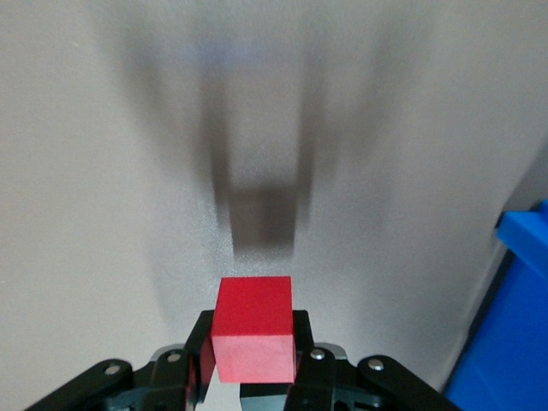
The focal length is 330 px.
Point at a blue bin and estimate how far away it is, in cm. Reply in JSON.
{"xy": [515, 334], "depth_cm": 19.7}
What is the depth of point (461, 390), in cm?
25.2
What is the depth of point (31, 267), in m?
0.198
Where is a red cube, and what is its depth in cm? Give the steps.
Pixel: (253, 327)
Edge pixels: (253, 276), (253, 383)
Span in pixels = 383 − 276 = 107 px
Real span ≈ 4.8 cm
Distance from the camera = focal length × real span / span in pixels = 330 × 4.8 / 107 = 14.8 cm
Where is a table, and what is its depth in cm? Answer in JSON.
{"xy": [103, 171], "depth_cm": 17.0}
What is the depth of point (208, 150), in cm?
16.7
